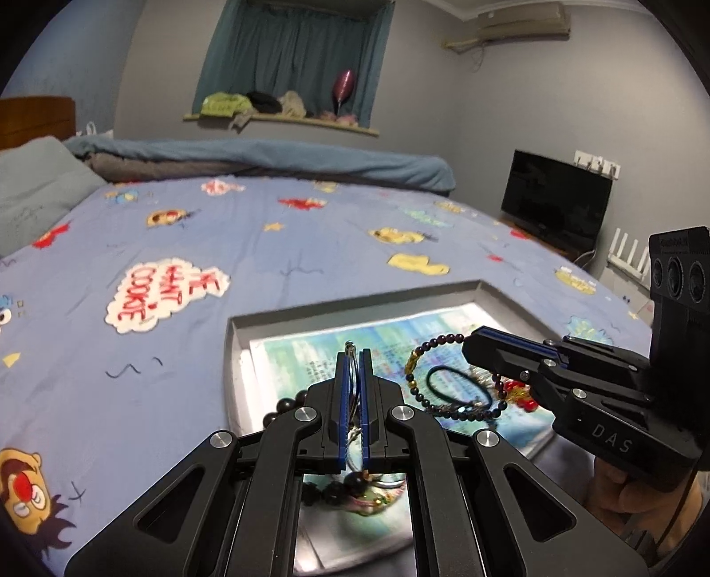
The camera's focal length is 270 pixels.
In camera coordinates, pixel <454, 140> has a depth of 2.111 m.
In camera coordinates, pixel <332, 433> has a depth of 0.073 m.
In camera coordinates, pixel <577, 228> has a depth of 1.062 m.
In camera coordinates, pixel <217, 148> has a depth of 0.831 m.
